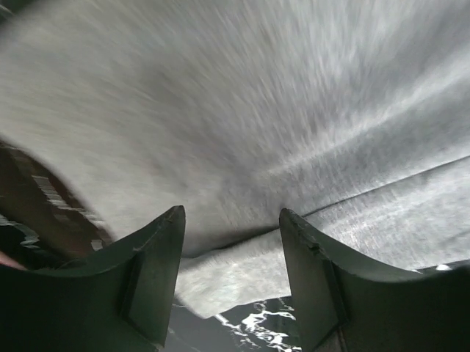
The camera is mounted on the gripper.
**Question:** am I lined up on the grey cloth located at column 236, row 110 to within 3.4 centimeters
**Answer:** no

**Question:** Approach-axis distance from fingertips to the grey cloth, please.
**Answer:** 2.9 centimeters

